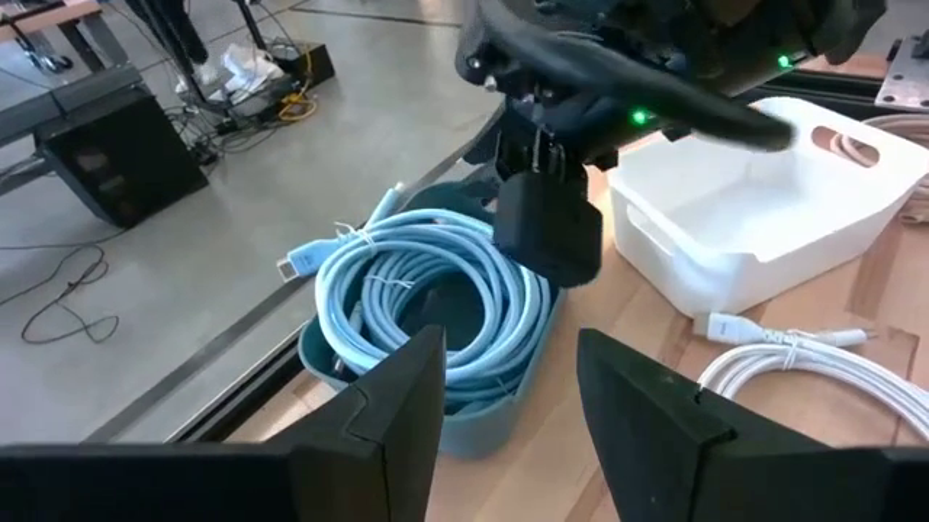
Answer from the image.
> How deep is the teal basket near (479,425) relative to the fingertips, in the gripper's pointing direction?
4.5 in
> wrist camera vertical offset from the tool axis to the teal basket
4.5 in down
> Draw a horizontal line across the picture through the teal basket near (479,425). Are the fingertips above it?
yes
